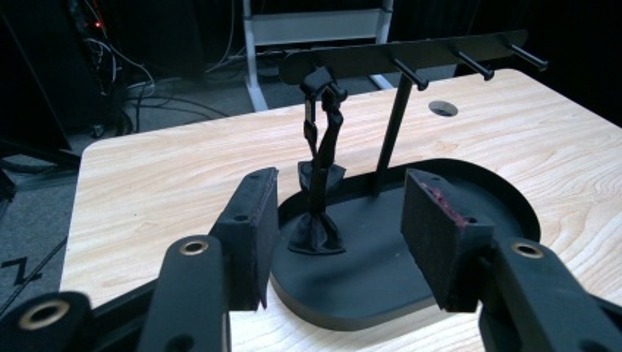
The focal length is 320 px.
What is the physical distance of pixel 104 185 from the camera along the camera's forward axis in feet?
1.264

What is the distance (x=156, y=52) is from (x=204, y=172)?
147.1 cm

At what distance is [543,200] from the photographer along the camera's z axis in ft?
1.311

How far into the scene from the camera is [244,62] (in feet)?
6.533

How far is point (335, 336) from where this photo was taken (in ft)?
0.902

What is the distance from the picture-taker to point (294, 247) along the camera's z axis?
0.268 meters

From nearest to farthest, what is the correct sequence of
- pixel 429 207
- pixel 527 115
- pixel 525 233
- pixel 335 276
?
pixel 429 207
pixel 335 276
pixel 525 233
pixel 527 115

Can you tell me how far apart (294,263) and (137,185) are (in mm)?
220

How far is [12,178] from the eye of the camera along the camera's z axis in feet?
3.945

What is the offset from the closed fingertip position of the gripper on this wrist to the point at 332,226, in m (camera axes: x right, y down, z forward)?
(0.009, 0.036, 0.165)

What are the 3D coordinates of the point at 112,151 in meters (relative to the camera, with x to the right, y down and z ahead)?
(-0.271, -0.034, 0.430)

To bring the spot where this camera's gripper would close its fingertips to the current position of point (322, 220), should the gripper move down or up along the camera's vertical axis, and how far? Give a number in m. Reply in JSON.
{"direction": "down", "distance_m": 0.032}

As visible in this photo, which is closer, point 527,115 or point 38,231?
point 527,115

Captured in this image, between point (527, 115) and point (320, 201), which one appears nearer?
point (320, 201)

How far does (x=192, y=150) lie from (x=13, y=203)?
1132 mm

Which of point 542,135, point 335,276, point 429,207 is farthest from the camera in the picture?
point 542,135

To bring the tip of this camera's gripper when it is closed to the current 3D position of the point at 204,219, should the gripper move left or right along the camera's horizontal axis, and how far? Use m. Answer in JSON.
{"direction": "left", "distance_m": 0.129}

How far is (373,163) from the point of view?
435mm

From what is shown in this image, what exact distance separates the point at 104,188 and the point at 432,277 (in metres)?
0.411

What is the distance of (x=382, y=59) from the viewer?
9.49 inches

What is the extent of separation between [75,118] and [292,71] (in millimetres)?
1516

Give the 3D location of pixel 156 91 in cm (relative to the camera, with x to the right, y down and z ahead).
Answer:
(-83.7, -45.8, 171.1)

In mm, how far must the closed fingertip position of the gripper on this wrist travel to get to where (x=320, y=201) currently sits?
168

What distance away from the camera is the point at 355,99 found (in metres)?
0.551

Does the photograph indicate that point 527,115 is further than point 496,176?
Yes

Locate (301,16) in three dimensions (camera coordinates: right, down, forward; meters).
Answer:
(-0.050, -0.807, 1.603)

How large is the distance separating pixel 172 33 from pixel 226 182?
1.340 meters
